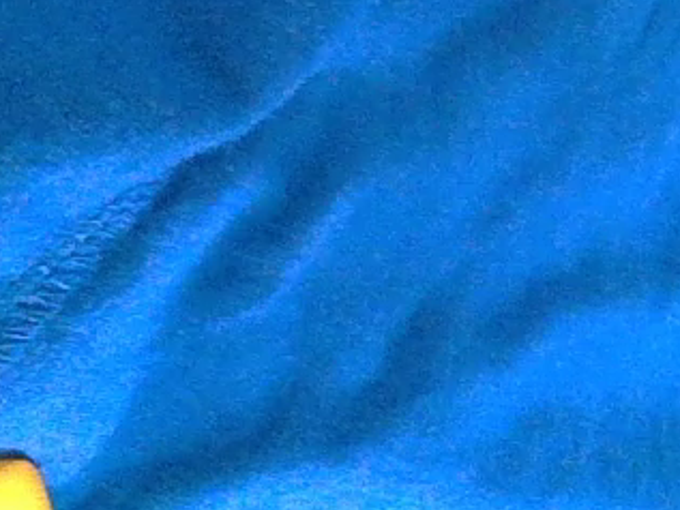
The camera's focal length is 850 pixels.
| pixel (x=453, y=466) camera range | 5.2 inches |
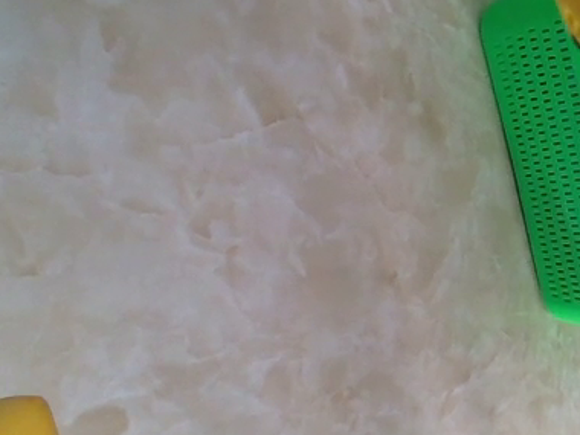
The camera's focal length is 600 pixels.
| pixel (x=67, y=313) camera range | 10.5 inches |
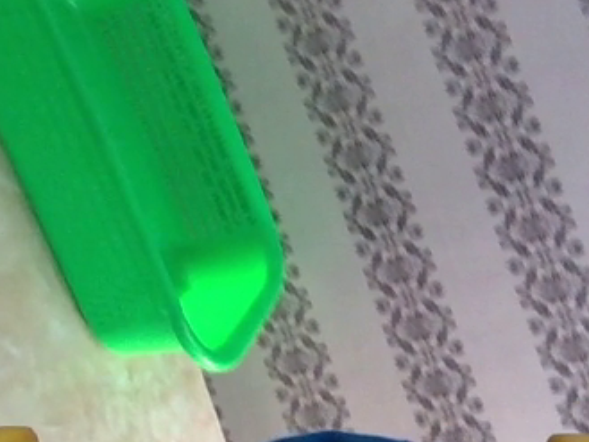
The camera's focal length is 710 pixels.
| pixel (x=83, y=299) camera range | 20.8 inches |
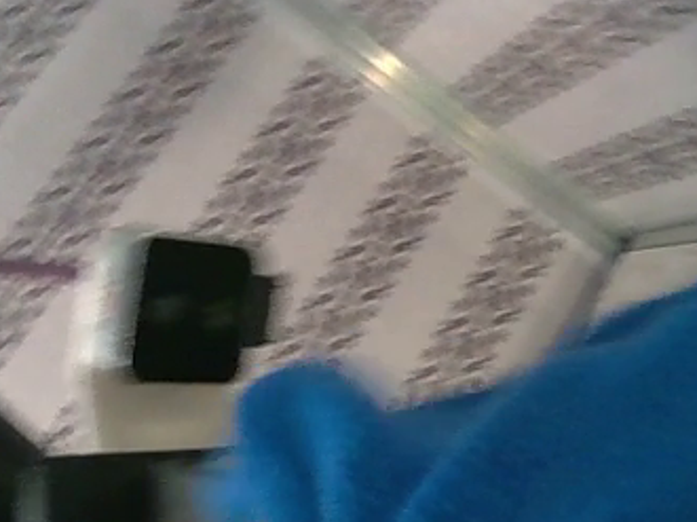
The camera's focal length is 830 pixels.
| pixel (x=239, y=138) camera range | 32.6 inches |
